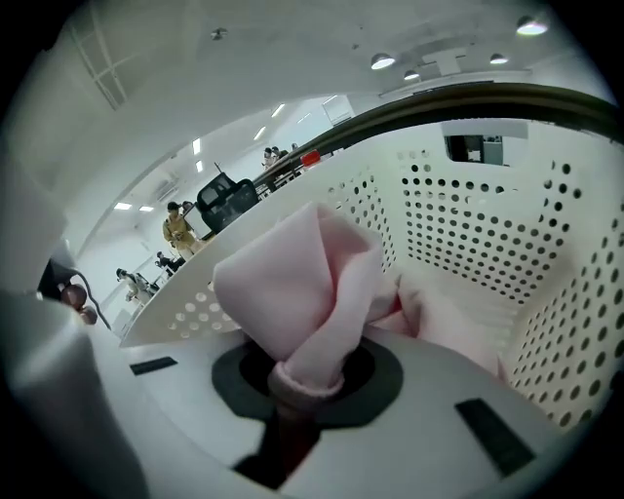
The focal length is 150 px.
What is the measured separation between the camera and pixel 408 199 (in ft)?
0.554

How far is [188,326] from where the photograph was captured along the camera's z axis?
101mm

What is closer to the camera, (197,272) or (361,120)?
(197,272)

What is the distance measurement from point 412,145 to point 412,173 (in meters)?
0.033

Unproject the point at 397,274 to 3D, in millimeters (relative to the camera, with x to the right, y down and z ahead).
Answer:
(136, 47, 220)

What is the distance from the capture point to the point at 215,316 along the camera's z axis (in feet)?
0.370

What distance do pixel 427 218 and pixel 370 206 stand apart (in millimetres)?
77

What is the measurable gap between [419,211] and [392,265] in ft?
0.343

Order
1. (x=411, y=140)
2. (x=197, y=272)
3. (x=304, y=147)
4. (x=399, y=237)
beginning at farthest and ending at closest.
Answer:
1. (x=304, y=147)
2. (x=399, y=237)
3. (x=411, y=140)
4. (x=197, y=272)

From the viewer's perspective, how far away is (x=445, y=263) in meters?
0.169

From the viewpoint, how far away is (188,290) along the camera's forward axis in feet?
0.322

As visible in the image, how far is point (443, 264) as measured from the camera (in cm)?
17.2

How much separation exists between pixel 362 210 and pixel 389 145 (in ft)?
0.284

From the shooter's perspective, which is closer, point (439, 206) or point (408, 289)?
point (439, 206)

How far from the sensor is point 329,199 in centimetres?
14.5

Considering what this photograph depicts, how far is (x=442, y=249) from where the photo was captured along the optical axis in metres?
0.163

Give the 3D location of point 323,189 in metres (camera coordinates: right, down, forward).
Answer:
(0.009, -0.056, 0.139)

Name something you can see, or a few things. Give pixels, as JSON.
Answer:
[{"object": "basket wall", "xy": [487, 234]}, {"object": "pink garment", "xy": [297, 287]}]
